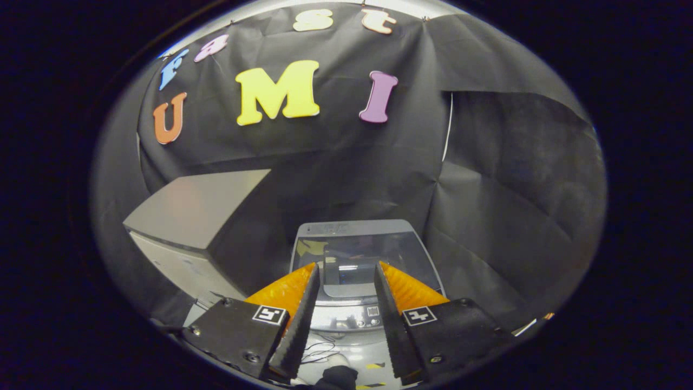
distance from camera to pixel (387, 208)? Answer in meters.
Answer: 0.991 m
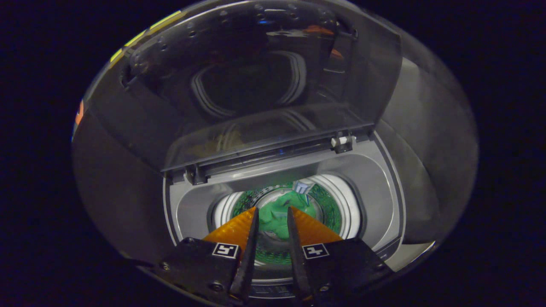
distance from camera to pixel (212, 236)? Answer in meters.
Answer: 0.085 m
